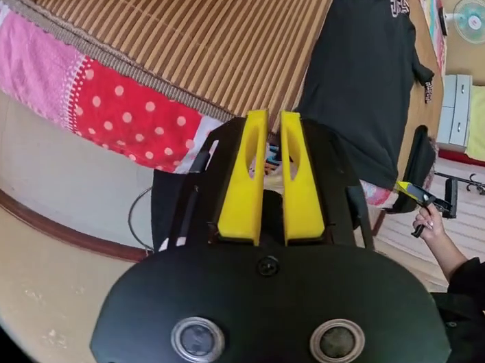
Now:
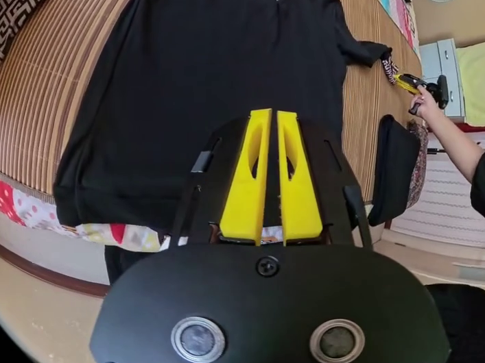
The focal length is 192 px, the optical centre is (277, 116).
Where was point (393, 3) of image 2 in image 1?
[436, 33]
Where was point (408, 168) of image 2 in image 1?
[424, 174]
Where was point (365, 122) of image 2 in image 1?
[409, 128]
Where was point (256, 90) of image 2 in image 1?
[382, 82]
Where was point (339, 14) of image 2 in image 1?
[413, 40]
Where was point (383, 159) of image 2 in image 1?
[413, 158]
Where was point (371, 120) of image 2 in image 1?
[412, 127]
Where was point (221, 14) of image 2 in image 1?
[374, 22]
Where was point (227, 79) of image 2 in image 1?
[374, 69]
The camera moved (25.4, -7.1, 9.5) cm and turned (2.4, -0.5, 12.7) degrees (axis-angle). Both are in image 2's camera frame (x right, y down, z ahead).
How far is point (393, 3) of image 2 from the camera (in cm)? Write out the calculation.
Same point in image 1: (436, 33)
Lens distortion: too large to triangulate
Estimated depth ≈ 86.8 cm
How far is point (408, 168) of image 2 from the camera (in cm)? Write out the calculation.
Same point in image 1: (424, 174)
Lens distortion: too large to triangulate
Estimated depth ≈ 65.5 cm
